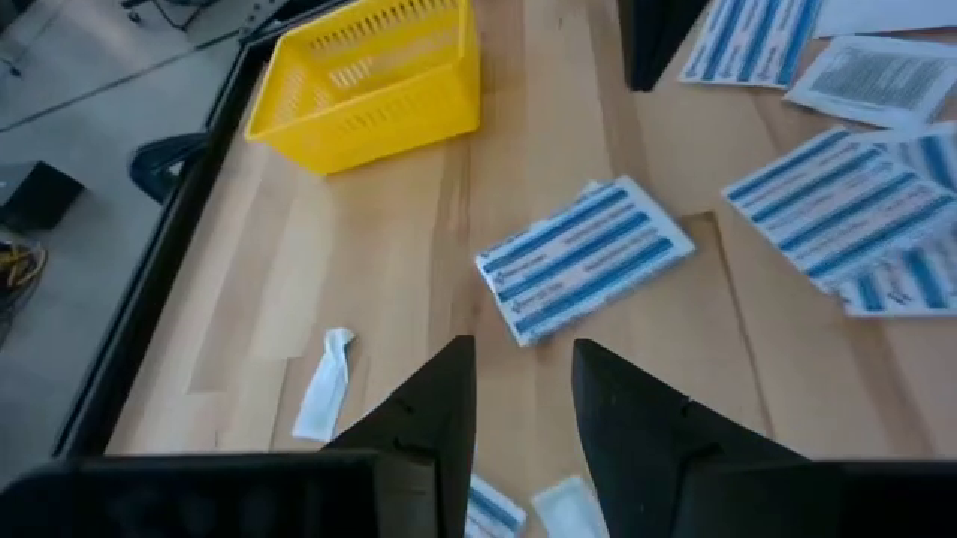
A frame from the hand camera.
Suppose the blue-striped bandage packet near (609, 241) and the knuckle bandage packet near (842, 206) swapped spots. In the image, which side of the knuckle bandage packet near (842, 206) would the blue-striped bandage packet near (609, 241) then be on: right or left?

right

If this photo were printed on thin paper and viewed through the back against a light, would the blue-striped bandage packet near (609, 241) appear to the left or right of the knuckle bandage packet near (842, 206)?

right

